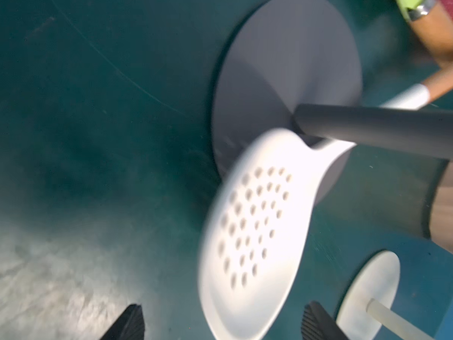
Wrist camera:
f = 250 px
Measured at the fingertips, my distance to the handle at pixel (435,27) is 24.5 centimeters.
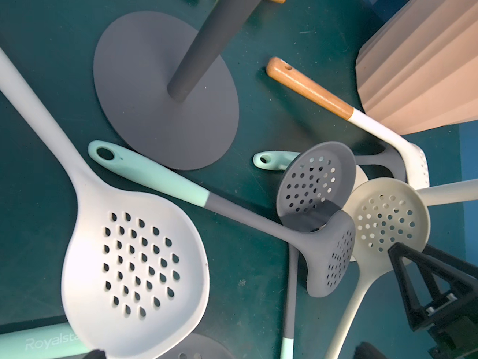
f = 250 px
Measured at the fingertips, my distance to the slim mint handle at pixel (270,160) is 21.3 centimeters.
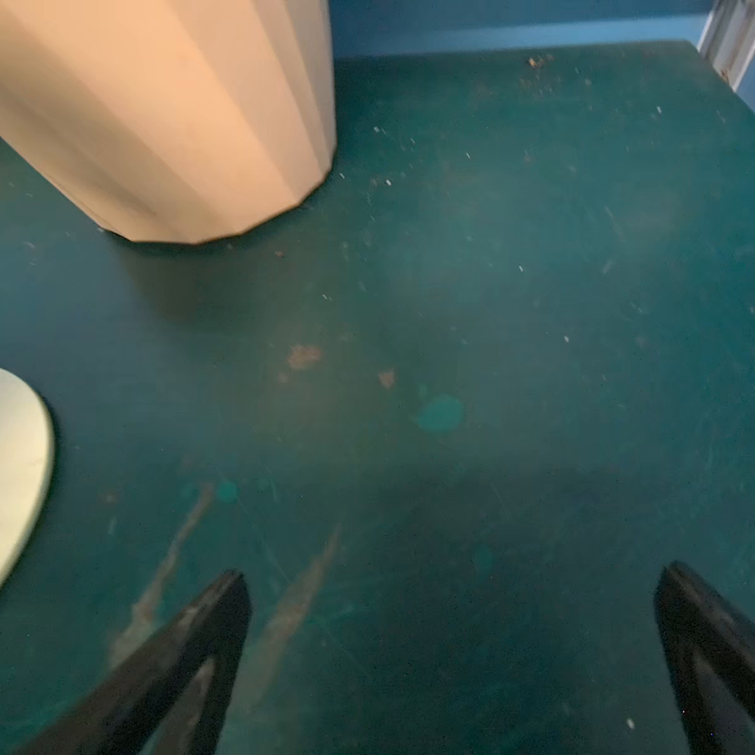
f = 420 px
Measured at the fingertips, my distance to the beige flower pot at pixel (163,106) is 20.5 centimeters.
